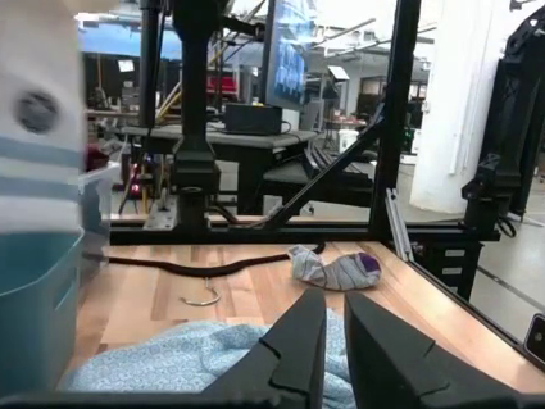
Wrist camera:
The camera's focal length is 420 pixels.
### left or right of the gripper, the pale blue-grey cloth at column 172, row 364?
left

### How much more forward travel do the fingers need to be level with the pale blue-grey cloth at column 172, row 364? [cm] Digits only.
16.6

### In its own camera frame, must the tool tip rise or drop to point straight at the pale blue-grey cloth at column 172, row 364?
down

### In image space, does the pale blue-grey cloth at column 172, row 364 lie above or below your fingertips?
below

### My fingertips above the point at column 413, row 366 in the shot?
yes

